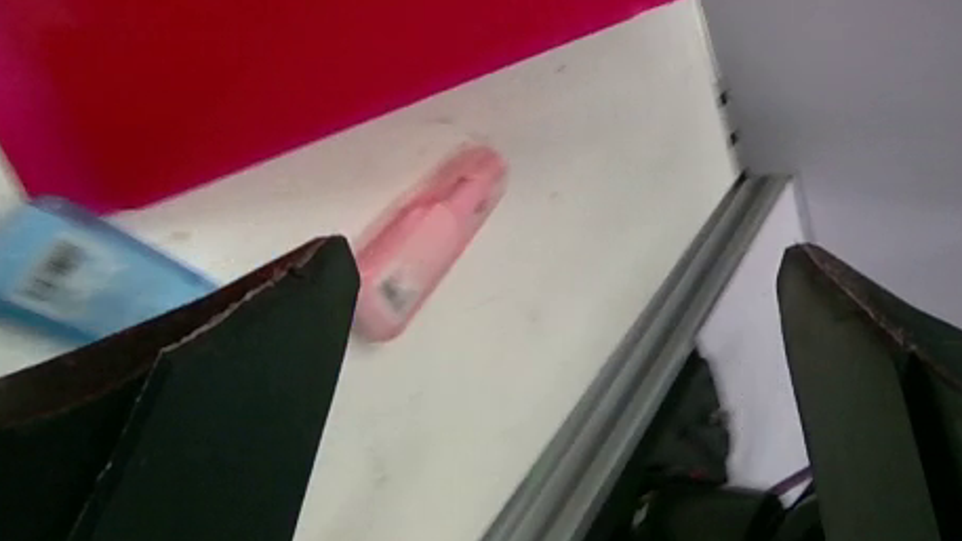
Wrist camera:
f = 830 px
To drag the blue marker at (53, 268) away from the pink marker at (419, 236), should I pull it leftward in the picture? yes
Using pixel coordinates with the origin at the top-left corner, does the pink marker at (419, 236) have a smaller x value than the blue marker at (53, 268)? no
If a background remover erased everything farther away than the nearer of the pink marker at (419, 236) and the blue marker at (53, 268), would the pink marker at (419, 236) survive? no
